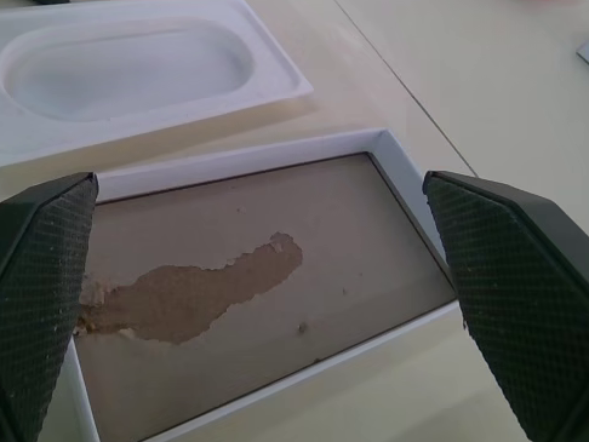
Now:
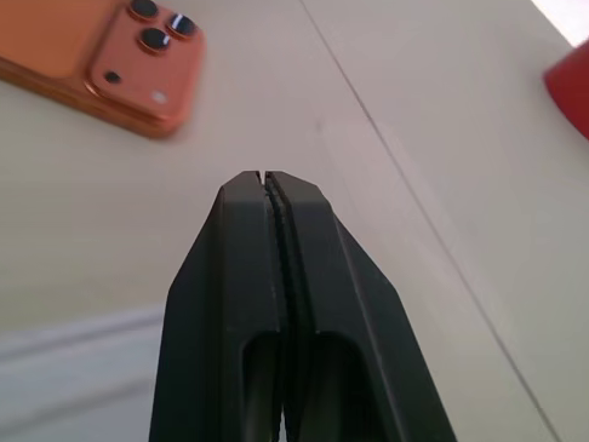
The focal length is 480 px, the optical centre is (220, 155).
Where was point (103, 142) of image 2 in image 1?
out of view
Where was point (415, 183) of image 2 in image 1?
[341, 4]
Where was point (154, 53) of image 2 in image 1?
out of view
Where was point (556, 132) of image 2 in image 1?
out of view
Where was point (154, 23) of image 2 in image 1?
out of view
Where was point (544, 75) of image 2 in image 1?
out of view
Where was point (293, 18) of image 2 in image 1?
out of view
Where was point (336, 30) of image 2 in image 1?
out of view
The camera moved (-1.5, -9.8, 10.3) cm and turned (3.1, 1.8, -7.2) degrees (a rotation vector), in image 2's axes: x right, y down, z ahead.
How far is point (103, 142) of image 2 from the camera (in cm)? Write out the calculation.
In image 1: out of view, so can't triangulate
Depth by eye: about 19.7 cm
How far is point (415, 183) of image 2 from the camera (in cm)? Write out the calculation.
In image 1: (341, 4)
Lens distortion: small
Corrected for the turn = (341, 4) rotated by (-3.1, -1.8, 7.2) degrees = (339, 48)
Shift in y = 48 - 183 = -135 px
Pixels from centre = 48 - 155 = -107 px
Depth = (focal length * move down - pixels from centre * move ahead) / shift = (480 * (-9.8) - (-107) * 10.3) / (-135) = (-4704 - (-1102.1)) / (-135) = -3601.9 / (-135) = 26.7 cm
